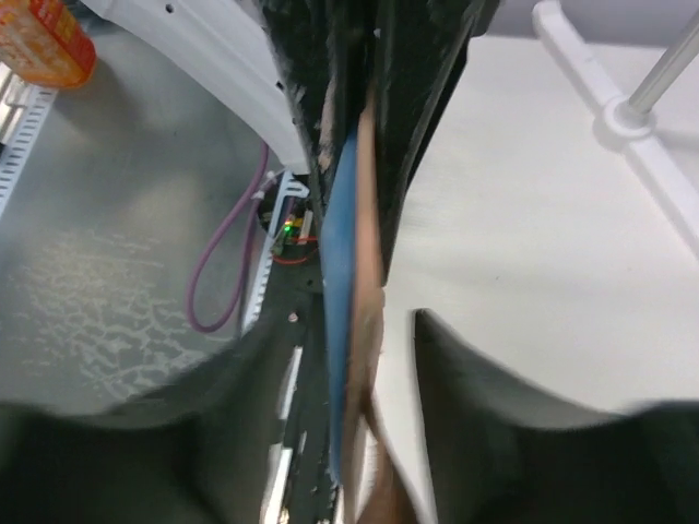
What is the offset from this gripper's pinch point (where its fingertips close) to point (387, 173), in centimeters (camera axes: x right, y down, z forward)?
(0.9, -3.8, -3.9)

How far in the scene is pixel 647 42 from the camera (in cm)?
58.5

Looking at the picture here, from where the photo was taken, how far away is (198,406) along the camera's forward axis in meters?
0.075

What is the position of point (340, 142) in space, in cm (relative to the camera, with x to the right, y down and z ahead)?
(-0.2, -2.7, 10.5)

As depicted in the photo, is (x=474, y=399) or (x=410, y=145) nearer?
(x=474, y=399)

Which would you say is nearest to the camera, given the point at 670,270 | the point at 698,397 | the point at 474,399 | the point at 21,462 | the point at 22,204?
the point at 21,462

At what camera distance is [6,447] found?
0.114 ft

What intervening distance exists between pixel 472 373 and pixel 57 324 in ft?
1.805

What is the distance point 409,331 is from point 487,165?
21.1cm

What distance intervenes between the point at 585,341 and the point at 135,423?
48.0 cm

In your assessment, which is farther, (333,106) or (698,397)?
(698,397)

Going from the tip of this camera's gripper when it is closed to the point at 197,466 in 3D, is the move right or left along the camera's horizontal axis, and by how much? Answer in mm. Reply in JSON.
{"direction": "left", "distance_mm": 21}

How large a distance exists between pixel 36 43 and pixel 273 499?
569 millimetres

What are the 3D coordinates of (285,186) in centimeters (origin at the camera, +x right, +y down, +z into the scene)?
(-7.4, -8.8, 54.7)

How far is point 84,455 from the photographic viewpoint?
1.75 inches

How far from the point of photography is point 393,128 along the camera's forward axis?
4.05 inches

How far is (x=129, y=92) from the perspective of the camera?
618mm

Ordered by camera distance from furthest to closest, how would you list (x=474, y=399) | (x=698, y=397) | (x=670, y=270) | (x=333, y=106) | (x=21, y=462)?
(x=670, y=270)
(x=698, y=397)
(x=333, y=106)
(x=474, y=399)
(x=21, y=462)

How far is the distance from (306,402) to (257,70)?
304mm

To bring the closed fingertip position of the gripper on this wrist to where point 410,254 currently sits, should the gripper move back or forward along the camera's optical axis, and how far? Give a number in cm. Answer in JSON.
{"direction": "forward", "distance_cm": 35.9}

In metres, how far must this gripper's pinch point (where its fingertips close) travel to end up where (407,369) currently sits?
0.337

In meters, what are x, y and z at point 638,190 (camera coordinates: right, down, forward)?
(0.313, -0.078, 0.506)

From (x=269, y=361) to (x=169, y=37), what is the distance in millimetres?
282

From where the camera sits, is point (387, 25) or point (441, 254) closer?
point (387, 25)

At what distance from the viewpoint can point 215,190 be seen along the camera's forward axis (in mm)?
556

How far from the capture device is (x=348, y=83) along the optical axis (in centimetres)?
9.9

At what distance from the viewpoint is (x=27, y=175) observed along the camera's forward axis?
0.589 m
